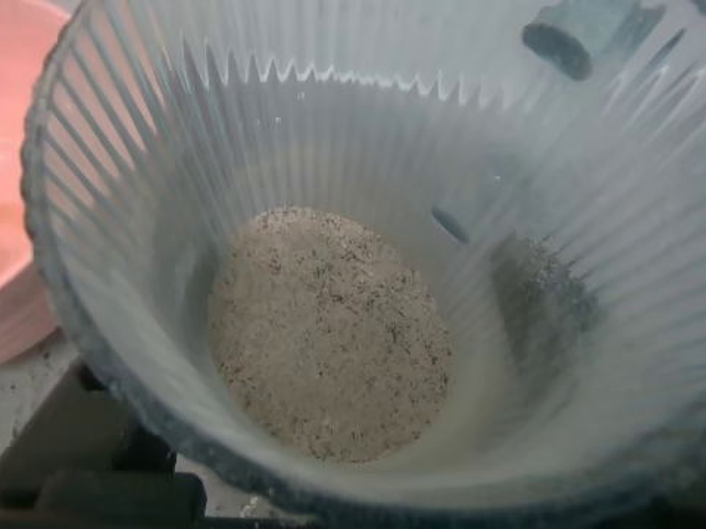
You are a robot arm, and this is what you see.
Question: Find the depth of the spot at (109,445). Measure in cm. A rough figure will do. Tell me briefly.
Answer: Depth: 7 centimeters.

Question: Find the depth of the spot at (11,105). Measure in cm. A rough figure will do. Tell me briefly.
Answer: Depth: 18 centimeters.

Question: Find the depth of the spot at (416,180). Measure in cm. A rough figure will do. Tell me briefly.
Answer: Depth: 16 centimeters.

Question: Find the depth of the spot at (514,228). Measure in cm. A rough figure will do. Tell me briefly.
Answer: Depth: 14 centimeters.

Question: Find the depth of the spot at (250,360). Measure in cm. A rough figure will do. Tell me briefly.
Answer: Depth: 15 centimeters.

